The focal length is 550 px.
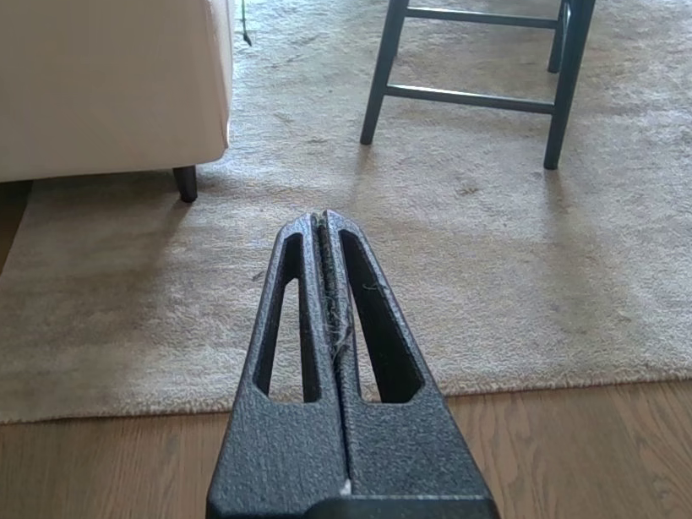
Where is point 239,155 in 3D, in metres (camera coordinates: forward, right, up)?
(1.140, -0.230, 0.222)

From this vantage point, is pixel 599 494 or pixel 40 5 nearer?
pixel 40 5

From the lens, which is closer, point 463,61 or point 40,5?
point 40,5

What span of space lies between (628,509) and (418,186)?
2.043 ft

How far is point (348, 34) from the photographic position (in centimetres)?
146.6

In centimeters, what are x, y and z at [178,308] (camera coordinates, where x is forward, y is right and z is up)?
(88.8, -28.4, -8.4)

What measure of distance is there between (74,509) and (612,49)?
60.04 inches

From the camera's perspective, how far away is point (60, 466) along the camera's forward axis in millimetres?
724

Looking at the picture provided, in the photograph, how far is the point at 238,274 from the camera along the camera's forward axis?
94.1cm

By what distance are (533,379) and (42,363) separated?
75.5 cm

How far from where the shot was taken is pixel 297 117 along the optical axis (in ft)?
4.04

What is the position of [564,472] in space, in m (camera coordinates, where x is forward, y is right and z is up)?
(0.760, 0.285, -0.281)

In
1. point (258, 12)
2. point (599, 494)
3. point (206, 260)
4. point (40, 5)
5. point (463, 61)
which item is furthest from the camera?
point (258, 12)

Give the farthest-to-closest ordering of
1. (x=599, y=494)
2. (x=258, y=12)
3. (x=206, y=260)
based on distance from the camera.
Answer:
(x=258, y=12) > (x=206, y=260) > (x=599, y=494)

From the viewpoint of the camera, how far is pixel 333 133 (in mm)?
1200

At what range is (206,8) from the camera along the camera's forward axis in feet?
2.42

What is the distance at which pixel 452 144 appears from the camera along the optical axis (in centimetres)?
118.3

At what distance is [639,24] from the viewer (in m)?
1.51

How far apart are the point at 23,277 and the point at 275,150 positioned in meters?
0.56

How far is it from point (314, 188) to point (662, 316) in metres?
0.62

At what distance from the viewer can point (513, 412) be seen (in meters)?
0.81

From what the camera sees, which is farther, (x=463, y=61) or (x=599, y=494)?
(x=463, y=61)

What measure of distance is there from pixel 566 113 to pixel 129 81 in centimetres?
78.3
